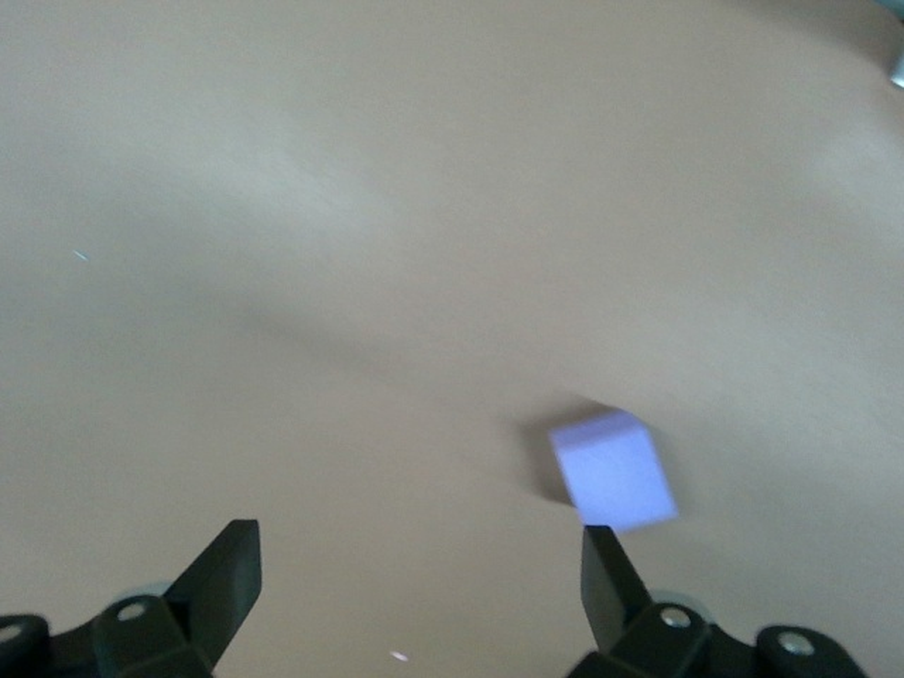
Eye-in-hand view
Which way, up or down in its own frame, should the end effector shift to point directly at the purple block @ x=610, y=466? down
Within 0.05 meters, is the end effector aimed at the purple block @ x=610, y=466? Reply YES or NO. NO
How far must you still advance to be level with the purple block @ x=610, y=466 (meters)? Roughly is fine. 0.19 meters
